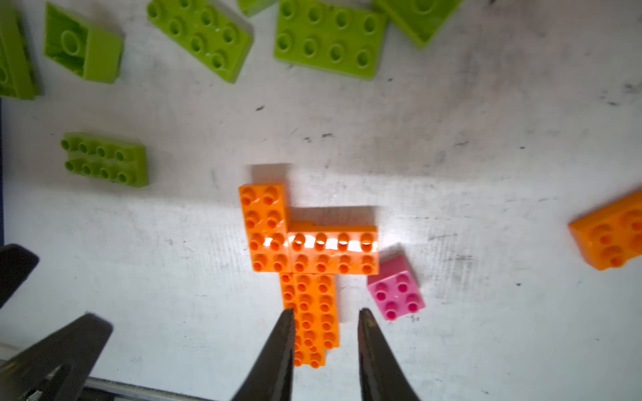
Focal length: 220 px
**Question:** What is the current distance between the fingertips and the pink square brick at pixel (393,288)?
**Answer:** Approximately 8.2 cm.

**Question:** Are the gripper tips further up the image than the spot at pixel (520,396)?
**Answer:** Yes.

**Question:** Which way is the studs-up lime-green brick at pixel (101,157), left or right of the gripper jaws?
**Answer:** Left.

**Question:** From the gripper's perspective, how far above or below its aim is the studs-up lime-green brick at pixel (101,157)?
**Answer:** Up 3.5 cm.

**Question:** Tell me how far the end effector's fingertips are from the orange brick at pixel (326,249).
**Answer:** Approximately 6.3 cm.

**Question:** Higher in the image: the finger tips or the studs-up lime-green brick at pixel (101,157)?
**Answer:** The studs-up lime-green brick at pixel (101,157).

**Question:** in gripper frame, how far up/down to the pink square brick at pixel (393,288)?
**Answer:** Down 3.9 cm.

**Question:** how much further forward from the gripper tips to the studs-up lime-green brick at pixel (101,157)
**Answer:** Approximately 10.6 cm.

